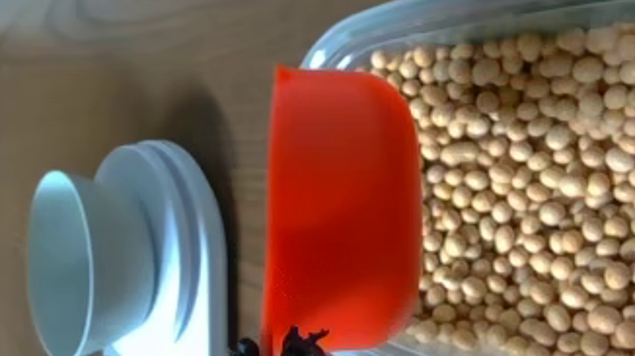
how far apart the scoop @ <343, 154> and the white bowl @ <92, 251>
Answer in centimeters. They're about 25.5 cm apart.
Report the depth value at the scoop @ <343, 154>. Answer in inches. Somewhere near 4.7 in.
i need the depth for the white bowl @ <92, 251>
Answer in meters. It's roughly 0.346 m from the lens.
